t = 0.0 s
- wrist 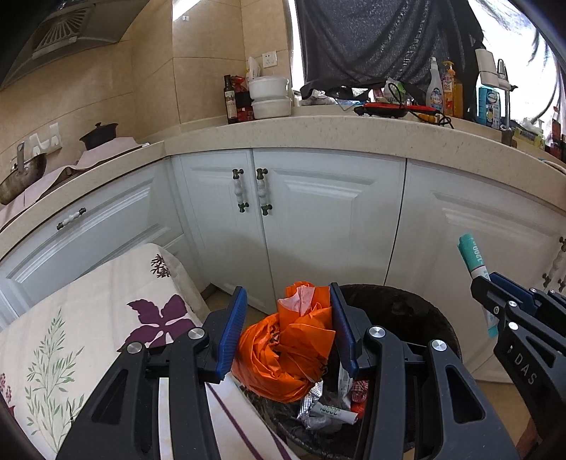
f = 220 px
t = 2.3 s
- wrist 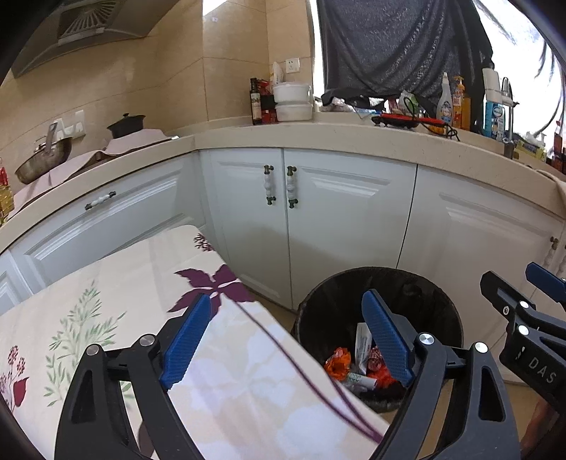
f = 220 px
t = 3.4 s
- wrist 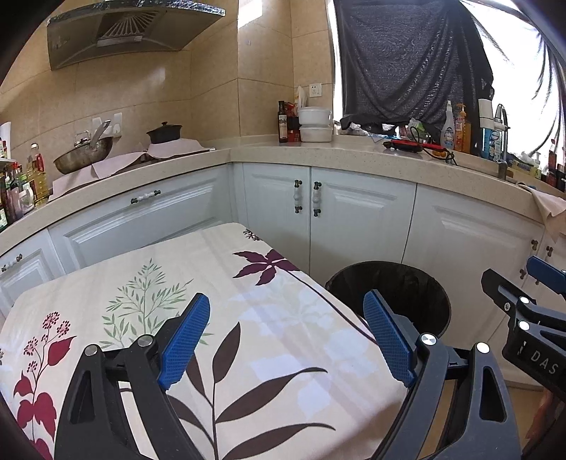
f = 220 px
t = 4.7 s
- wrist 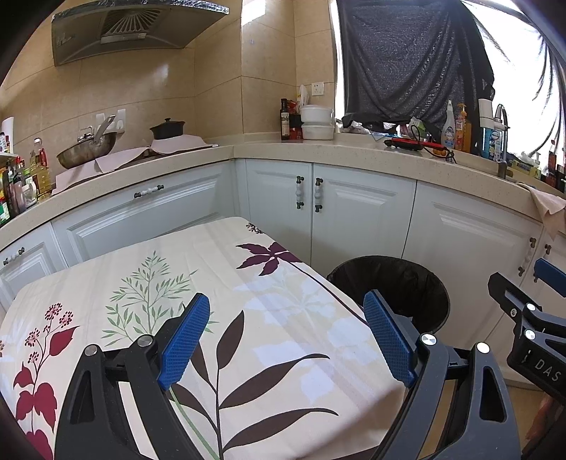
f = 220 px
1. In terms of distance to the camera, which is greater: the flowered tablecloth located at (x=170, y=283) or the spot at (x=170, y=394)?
flowered tablecloth located at (x=170, y=283)
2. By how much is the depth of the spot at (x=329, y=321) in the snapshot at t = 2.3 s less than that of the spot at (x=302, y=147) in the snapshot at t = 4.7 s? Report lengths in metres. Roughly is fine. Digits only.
0.30
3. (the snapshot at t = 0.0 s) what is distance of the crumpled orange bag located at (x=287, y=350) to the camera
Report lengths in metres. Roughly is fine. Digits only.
0.08
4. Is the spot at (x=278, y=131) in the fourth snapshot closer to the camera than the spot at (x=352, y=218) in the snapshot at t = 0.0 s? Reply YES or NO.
NO
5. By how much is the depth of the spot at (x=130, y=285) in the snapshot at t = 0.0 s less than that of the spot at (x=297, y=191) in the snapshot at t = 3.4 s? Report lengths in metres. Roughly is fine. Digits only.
0.46
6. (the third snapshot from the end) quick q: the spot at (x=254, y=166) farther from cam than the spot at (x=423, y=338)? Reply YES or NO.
YES
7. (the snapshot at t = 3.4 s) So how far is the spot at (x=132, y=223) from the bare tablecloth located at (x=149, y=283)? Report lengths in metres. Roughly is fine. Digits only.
0.43
